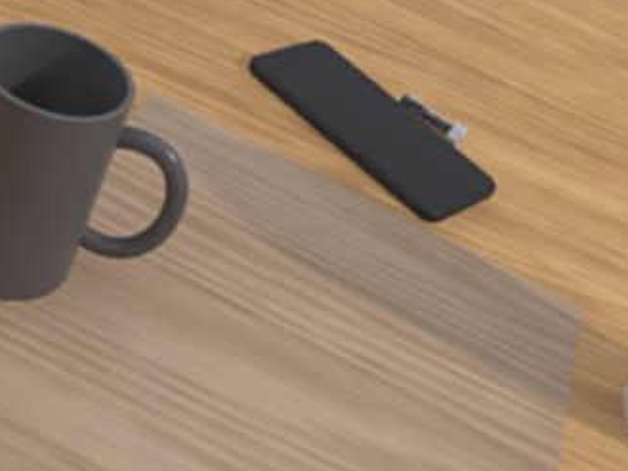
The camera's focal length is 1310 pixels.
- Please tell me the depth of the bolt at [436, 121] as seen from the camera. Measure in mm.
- I'd say 804 mm.
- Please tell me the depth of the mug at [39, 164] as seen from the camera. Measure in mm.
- I'd say 513 mm.
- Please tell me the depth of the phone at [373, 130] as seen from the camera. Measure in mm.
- I'd say 766 mm.
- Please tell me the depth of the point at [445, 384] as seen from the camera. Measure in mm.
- I'd say 630 mm.
